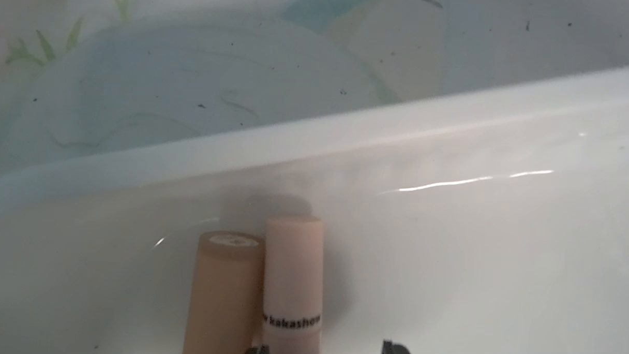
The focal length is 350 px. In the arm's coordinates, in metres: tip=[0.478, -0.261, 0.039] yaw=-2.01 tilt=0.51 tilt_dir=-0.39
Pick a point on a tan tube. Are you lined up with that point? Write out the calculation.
Tan tube: at (223, 307)
Going straight down, the gripper lands at: (326, 333)
Error right in the picture ≈ -0.030 m
Error up in the picture ≈ 0.008 m
Picture right, in the arm's axes = (cos(yaw), sin(yaw)) = (cos(-2.01), sin(-2.01)) = (-0.425, -0.905)
Picture up, in the arm's axes = (-sin(yaw), cos(yaw)) = (0.905, -0.425)
Move = error right × picture right + error up × picture up = -0.030 × (-0.425, -0.905) + 0.008 × (0.905, -0.425) = (0.020, 0.024) m
Target = tip + move = (0.478, -0.261) + (0.020, 0.024) = (0.498, -0.237) m
Length of the move = √(0.020² + 0.024²) = 0.031 m
Lined up (within 0.02 m)? 0.031 ≥ 0.02, so no
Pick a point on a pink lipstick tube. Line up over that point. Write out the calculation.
Pink lipstick tube: at (294, 283)
Going straight down, the gripper lands at: (326, 333)
Error right in the picture ≈ -0.009 m
Error up in the picture ≈ 0.015 m
Picture right, in the arm's axes = (cos(yaw), sin(yaw)) = (cos(-2.01), sin(-2.01)) = (-0.425, -0.905)
Picture up, in the arm's axes = (-sin(yaw), cos(yaw)) = (0.905, -0.425)
Move = error right × picture right + error up × picture up = -0.009 × (-0.425, -0.905) + 0.015 × (0.905, -0.425) = (0.017, 0.002) m
Target = tip + move = (0.478, -0.261) + (0.017, 0.002) = (0.495, -0.259) m
Length of the move = √(0.017² + 0.002²) = 0.017 m
Lined up already (within 0.02 m)? 0.017 < 0.02, so yes
